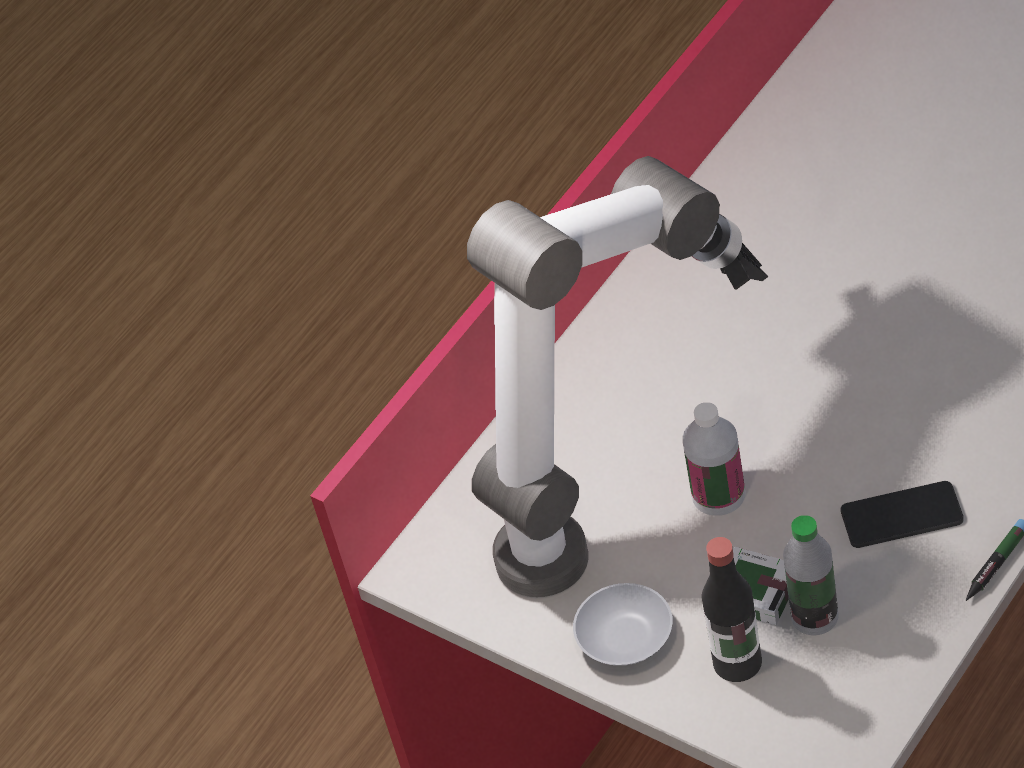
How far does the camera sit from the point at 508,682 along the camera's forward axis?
4.030 m

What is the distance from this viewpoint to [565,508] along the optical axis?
11.236 feet

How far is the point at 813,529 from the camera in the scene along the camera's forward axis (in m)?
3.280

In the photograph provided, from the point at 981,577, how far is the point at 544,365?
2.000ft

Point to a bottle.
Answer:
(713, 462)

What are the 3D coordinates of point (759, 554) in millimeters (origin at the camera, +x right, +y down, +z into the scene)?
(307, 212, 3461)

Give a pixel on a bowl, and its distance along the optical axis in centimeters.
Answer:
(622, 624), 345.4 centimeters

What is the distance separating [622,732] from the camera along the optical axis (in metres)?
4.381

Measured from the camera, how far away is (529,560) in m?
3.487

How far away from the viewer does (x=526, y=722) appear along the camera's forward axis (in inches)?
162.54

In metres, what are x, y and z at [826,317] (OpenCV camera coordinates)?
(0.422, -0.089, 3.738)

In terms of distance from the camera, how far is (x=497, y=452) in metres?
3.383

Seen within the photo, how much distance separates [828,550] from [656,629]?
0.254 metres

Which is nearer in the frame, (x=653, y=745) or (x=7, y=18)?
(x=653, y=745)

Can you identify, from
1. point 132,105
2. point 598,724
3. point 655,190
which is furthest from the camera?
point 132,105

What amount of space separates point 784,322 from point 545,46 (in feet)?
5.998

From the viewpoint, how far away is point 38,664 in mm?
4646

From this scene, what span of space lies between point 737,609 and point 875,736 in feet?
0.742
